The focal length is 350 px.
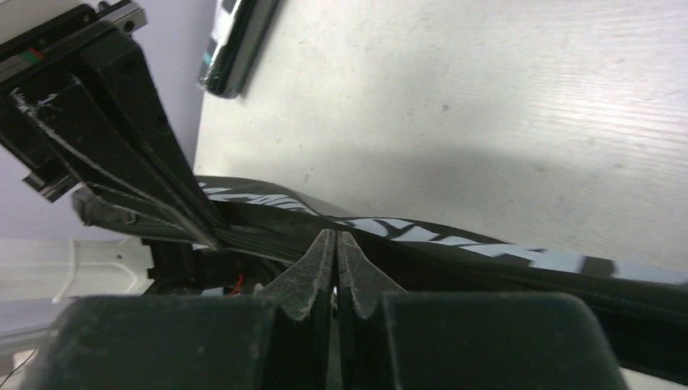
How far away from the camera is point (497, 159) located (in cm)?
26.7

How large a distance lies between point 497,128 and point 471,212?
2.67 inches

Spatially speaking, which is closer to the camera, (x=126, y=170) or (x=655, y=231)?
(x=126, y=170)

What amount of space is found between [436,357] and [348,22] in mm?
413

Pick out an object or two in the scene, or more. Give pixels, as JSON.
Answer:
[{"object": "bag", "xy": [488, 244]}]

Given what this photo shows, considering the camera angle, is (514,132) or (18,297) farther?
(18,297)

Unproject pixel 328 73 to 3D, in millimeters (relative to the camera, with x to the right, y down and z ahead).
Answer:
(-15, -141, 413)

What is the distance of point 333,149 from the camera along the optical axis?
1.330 ft

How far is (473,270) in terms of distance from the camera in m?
0.14

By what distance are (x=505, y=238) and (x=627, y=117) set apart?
0.353ft

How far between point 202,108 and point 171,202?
0.55 m

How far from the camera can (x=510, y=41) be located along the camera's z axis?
10.27 inches

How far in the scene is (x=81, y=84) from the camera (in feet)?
0.45

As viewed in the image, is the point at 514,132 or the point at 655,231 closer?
the point at 655,231

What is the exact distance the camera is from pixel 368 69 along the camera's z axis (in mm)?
367

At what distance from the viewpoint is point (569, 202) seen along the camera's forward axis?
0.23 m

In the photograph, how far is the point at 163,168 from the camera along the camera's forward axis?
7.16 inches

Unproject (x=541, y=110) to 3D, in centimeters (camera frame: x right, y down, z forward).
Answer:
(14.1, -5.8, 24.5)
